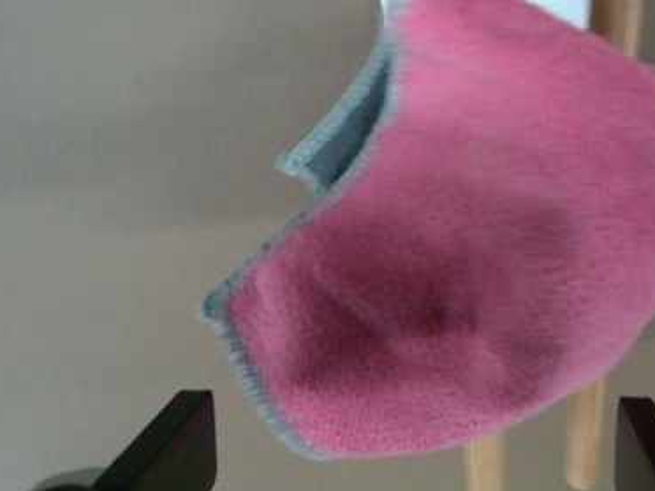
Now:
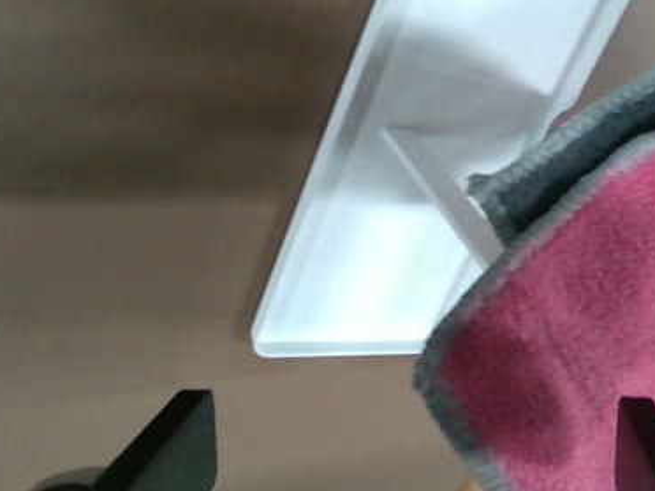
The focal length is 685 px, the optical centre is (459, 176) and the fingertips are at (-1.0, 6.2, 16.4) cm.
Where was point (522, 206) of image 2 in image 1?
[326, 173]
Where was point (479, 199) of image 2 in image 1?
[298, 174]
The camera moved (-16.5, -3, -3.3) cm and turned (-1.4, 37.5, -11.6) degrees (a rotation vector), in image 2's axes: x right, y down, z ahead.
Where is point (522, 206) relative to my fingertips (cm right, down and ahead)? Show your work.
In image 1: (326, 173)
Lens distortion: small
Corrected for the turn = (326, 173) rotated by (1.4, -37.5, 11.6) degrees = (-302, 49)
Shift in x = -302 - 522 = -824 px
Pixels from centre = -302 - 459 = -761 px
Depth = (focal length * move right - pixels from centre * move ahead) / shift = (685 * (-16.5) - (-761) * (-3.3)) / (-824) = (-11302.5 - 2511.3) / (-824) = -13813.8 / (-824) = 16.8 cm
Right of the camera = (x - centre x) * depth / focal length = (522 - 459) * 16.8 / 685 = 1.5 cm
Down from the camera = (y - centre y) * depth / focal length = (206 - 176) * 16.8 / 685 = 0.7 cm
Offset = (right, down, depth) - fingertips = (1.5, 0.7, 16.8) - (-1.0, 6.2, 16.4) = (2.5, -5.5, 0.4) cm
Would the fingertips close on that exact spot? no
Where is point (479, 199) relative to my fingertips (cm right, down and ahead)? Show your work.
In image 1: (298, 174)
Lens distortion: small
Corrected for the turn = (298, 174) rotated by (1.4, -37.5, 11.6) degrees = (-365, 38)
Shift in x = -365 - 479 = -844 px
Pixels from centre = -365 - 459 = -824 px
Depth = (focal length * move right - pixels from centre * move ahead) / shift = (685 * (-16.5) - (-824) * (-3.3)) / (-844) = (-11302.5 - 2719.2) / (-844) = -14021.7 / (-844) = 16.6 cm
Right of the camera = (x - centre x) * depth / focal length = (479 - 459) * 16.6 / 685 = 0.5 cm
Down from the camera = (y - centre y) * depth / focal length = (199 - 176) * 16.6 / 685 = 0.6 cm
Offset = (right, down, depth) - fingertips = (0.5, 0.6, 16.6) - (-1.0, 6.2, 16.4) = (1.5, -5.6, 0.2) cm
Would the fingertips close on that exact spot? no
